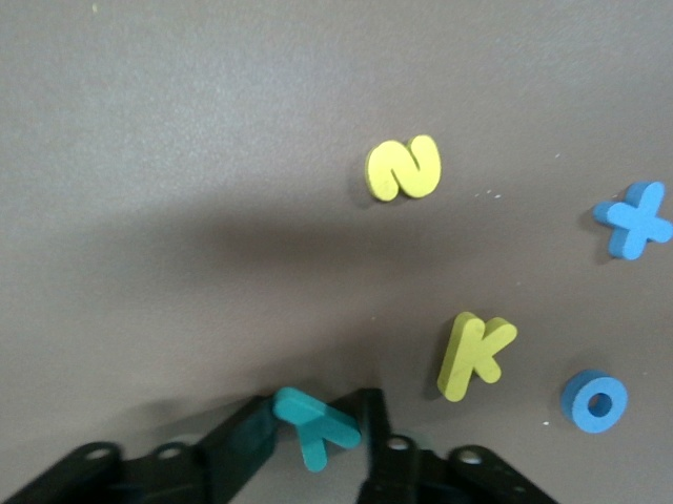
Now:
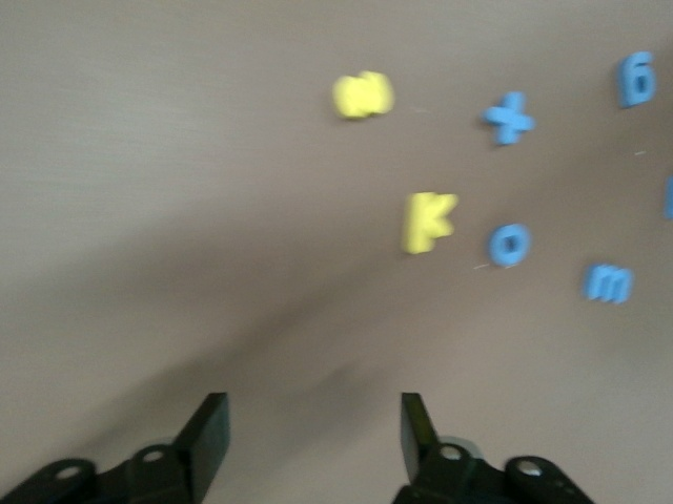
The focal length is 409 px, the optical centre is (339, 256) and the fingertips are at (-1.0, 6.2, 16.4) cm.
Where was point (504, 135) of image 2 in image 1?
[621, 245]
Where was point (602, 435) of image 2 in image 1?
out of view
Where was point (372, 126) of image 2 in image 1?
[413, 211]
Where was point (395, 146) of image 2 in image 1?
[444, 242]
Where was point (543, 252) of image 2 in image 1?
[641, 424]
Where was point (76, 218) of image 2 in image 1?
out of view
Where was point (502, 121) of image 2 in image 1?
[621, 224]
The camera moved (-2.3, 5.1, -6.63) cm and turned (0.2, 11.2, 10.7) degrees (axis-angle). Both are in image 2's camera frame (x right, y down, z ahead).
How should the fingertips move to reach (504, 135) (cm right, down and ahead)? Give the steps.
In image 1: (621, 245)
Lens distortion: small
Corrected for the turn = (621, 245) rotated by (-0.2, -11.2, -10.7) degrees = (510, 208)
Disparity in y = 208 - 135 = 73 px
Pixels from centre = 208 - 256 = -48 px
Depth = (focal length * move down - pixels from centre * move ahead) / disparity = (409 * 5.1 - (-48) * (-6.63)) / 73 = (2085.9 - 318.24) / 73 = 1767.66 / 73 = 24.2 cm
Right of the camera = (x - centre x) * depth / focal length = (504 - 339) * 24.2 / 409 = 9.8 cm
Down from the camera = (y - centre y) * depth / focal length = (135 - 256) * 24.2 / 409 = -7.2 cm
Offset = (right, down, depth) - fingertips = (9.8, -7.2, 24.2) - (-1.0, 6.2, 16.4) = (10.8, -13.4, 7.8) cm
Between the fingers? no
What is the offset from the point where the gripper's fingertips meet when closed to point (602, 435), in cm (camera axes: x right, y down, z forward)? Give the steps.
In image 1: out of view, so can't triangulate
Estimated depth: about 30.8 cm
Right of the camera: about 20.0 cm
Down from the camera: about 13.7 cm
Offset = (right, down, depth) - fingertips = (20.0, 13.7, 30.8) - (-1.0, 6.2, 16.4) = (21.0, 7.5, 14.4) cm
Between the fingers? no
